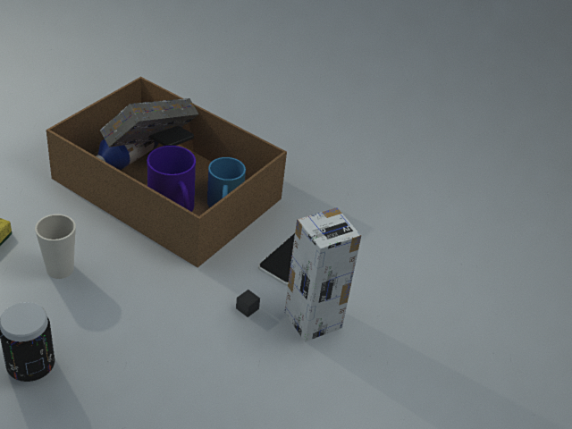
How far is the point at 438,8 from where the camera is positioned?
240.4 cm

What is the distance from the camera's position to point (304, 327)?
1.426 metres

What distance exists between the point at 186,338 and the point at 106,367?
0.140 m

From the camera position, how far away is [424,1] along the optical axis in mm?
2429

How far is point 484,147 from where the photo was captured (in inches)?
75.40

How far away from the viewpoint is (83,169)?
1608 millimetres

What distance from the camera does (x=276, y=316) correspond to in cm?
147.7

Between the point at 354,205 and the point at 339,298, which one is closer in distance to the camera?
the point at 339,298

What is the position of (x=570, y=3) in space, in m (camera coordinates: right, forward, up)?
(0.840, 2.509, 0.624)

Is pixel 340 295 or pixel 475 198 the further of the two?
pixel 475 198

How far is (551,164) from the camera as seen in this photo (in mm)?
1891

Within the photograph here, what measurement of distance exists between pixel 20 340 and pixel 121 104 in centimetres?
65.6

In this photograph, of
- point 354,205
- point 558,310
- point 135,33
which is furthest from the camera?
point 135,33

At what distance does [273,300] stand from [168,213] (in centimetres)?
24.3

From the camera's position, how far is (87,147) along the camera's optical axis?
173.6cm

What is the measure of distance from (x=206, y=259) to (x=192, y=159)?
0.197 meters

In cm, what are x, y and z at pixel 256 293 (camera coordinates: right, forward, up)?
(-5.2, 151.4, -14.1)
